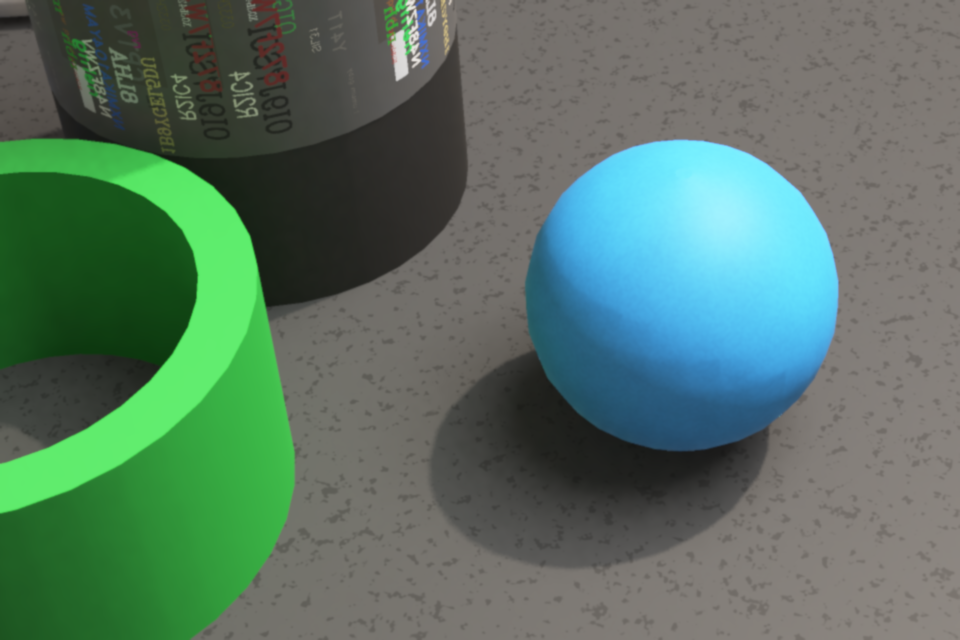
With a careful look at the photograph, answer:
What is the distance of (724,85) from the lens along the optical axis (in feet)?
1.310

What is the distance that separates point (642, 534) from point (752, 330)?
0.046 meters

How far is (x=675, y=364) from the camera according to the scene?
0.278 metres

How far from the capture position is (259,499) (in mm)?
292

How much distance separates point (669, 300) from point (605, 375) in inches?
0.72

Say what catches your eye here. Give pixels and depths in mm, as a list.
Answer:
- ball [681, 295]: 276 mm

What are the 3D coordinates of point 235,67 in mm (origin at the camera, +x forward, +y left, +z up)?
(309, 46, 47)

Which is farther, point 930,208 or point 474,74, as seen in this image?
point 474,74

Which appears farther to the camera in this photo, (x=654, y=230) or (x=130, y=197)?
(x=130, y=197)

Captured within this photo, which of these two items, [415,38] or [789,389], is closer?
[789,389]

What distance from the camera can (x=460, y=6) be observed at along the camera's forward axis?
43.2cm

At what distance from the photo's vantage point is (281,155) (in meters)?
0.325

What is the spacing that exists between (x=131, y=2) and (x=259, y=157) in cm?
4.0

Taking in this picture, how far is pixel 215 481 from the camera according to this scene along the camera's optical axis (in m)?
0.276

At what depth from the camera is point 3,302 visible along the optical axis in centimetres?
33.1

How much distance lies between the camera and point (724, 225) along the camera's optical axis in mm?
278

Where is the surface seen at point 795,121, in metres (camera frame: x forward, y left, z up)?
(0.387, -0.074, 0.046)

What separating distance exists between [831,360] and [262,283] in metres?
0.118
